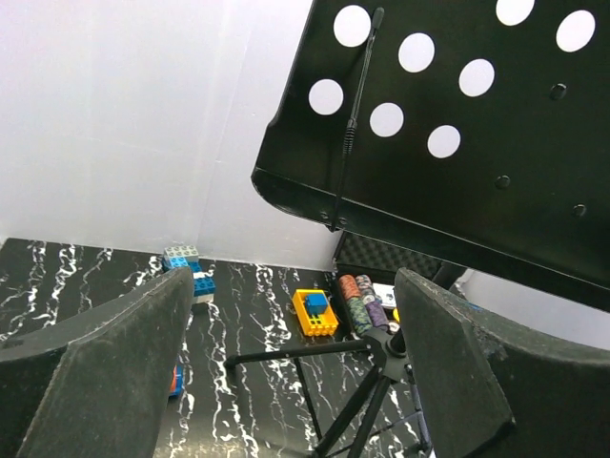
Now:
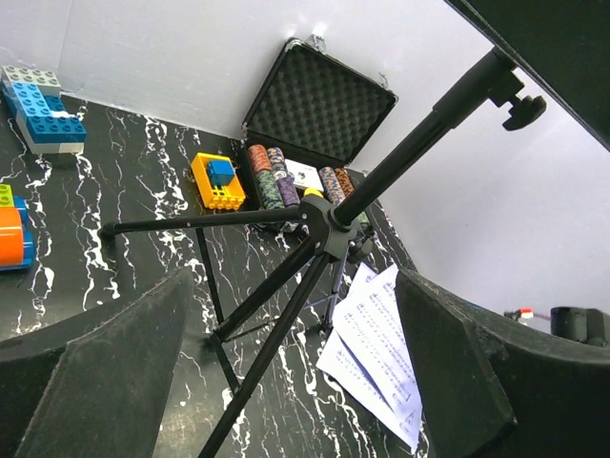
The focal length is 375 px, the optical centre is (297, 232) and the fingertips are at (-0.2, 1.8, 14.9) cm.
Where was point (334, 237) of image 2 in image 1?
[391, 363]
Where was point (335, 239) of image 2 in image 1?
[392, 365]
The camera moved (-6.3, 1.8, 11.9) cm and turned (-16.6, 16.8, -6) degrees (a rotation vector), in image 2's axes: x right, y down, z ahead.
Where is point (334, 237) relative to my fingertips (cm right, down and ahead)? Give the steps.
Same point in image 1: (391, 363)
Lens distortion: small
Corrected for the turn = (391, 363) rotated by (16.6, -16.8, 6) degrees = (269, 250)
Disparity in x = 269 − 334 = -65 px
Pixels from centre = 269 − 297 = -28 px
Depth = (focal length × move right − pixels from centre × move ahead) / disparity = (375 × (-6.3) − (-28) × 11.9) / (-65) = (-2362.5 − (-333.2)) / (-65) = -2029.3 / (-65) = 31.2 cm
Right of the camera = (x − centre x) × depth / focal length = (334 − 297) × 31.2 / 375 = 3.1 cm
Down from the camera = (y − centre y) × depth / focal length = (237 − 232) × 31.2 / 375 = 0.4 cm
Offset = (right, down, depth) − fingertips = (3.1, 0.4, 31.2) − (-0.2, 1.8, 14.9) = (3.3, -1.4, 16.3) cm
Between the fingers? no
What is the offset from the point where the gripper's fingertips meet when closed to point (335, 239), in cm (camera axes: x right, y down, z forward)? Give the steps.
Same point in image 1: (392, 365)
Lens distortion: small
Corrected for the turn = (392, 365) rotated by (16.6, -16.8, 6) degrees = (270, 252)
Disparity in x = 270 − 335 = -65 px
Pixels from centre = 270 − 297 = -27 px
Depth = (focal length × move right − pixels from centre × move ahead) / disparity = (375 × (-6.3) − (-27) × 11.9) / (-65) = (-2362.5 − (-321.3)) / (-65) = -2041.2 / (-65) = 31.4 cm
Right of the camera = (x − centre x) × depth / focal length = (335 − 297) × 31.4 / 375 = 3.2 cm
Down from the camera = (y − centre y) × depth / focal length = (239 − 232) × 31.4 / 375 = 0.6 cm
Offset = (right, down, depth) − fingertips = (3.2, 0.6, 31.4) − (-0.2, 1.8, 14.9) = (3.4, -1.2, 16.5) cm
Between the fingers? no
